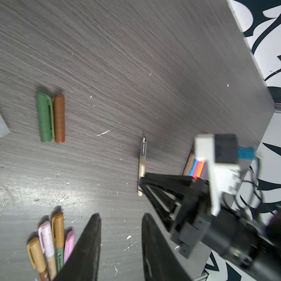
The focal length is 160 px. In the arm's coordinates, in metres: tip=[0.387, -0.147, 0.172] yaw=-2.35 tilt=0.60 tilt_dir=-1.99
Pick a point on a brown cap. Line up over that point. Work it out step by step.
Brown cap: at (59, 119)
Going straight down, the gripper lands at: (59, 146)
Error right in the image ≈ 0.000 m
Error up in the image ≈ 0.040 m
Image right, in the arm's axes = (cos(yaw), sin(yaw)) = (cos(-2.35), sin(-2.35)) = (-0.703, -0.711)
Image up, in the arm's axes = (-sin(yaw), cos(yaw)) = (0.711, -0.703)
Move = error right × image right + error up × image up = 0.000 × (-0.703, -0.711) + 0.040 × (0.711, -0.703) = (0.028, -0.028) m
Target = tip + move = (0.387, -0.147) + (0.028, -0.028) = (0.415, -0.175) m
Length of the move = √(0.028² + (-0.028)²) = 0.040 m
Lined up to begin with (within 0.02 m)? 0.040 ≥ 0.02, so no
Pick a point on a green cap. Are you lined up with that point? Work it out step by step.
Green cap: at (44, 116)
Going straight down, the gripper lands at: (59, 146)
Error right in the image ≈ -0.016 m
Error up in the image ≈ 0.045 m
Image right, in the arm's axes = (cos(yaw), sin(yaw)) = (cos(-2.35), sin(-2.35)) = (-0.703, -0.711)
Image up, in the arm's axes = (-sin(yaw), cos(yaw)) = (0.711, -0.703)
Move = error right × image right + error up × image up = -0.016 × (-0.703, -0.711) + 0.045 × (0.711, -0.703) = (0.043, -0.020) m
Target = tip + move = (0.387, -0.147) + (0.043, -0.020) = (0.430, -0.167) m
Length of the move = √(0.043² + (-0.020)²) = 0.047 m
Lined up (within 0.02 m)? 0.047 ≥ 0.02, so no
